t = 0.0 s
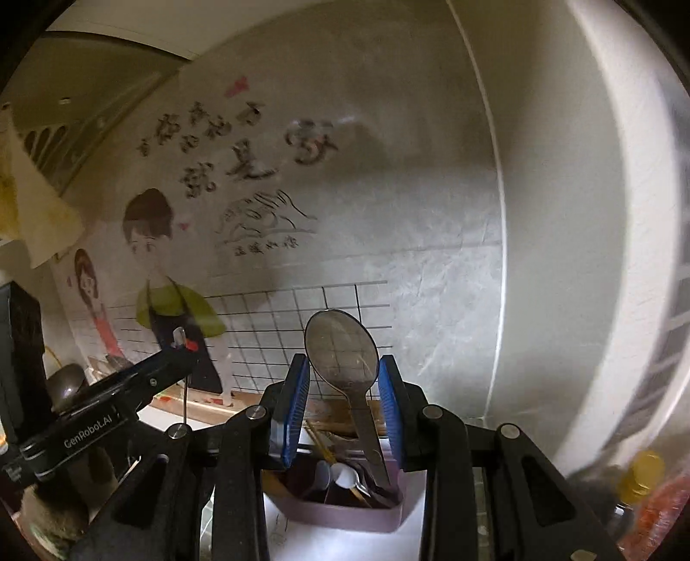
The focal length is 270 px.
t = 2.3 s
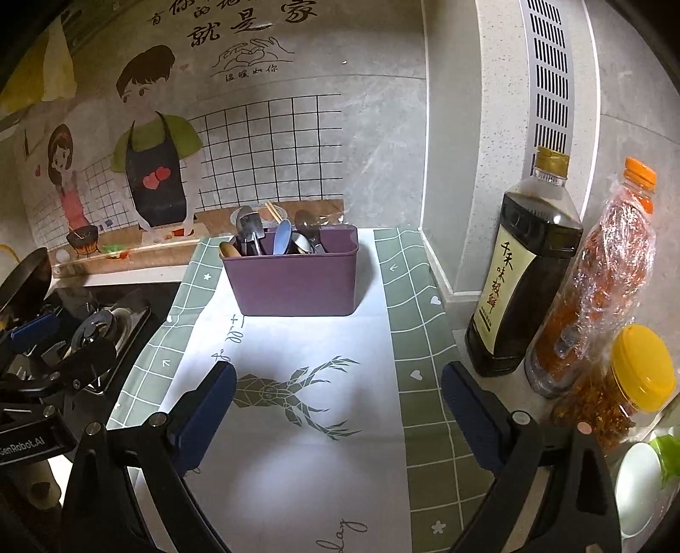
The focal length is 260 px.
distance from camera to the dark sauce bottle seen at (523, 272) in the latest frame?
19.5 centimeters from the camera.
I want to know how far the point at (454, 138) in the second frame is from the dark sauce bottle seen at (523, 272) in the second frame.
About 19.7 centimeters, straight-line.
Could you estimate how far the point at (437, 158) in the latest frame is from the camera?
I'd say 34.9 centimeters.
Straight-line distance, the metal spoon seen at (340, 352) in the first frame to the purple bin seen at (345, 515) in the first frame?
It comes to 26.5 centimeters.
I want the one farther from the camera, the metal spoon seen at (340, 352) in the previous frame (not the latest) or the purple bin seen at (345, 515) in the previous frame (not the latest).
The purple bin.
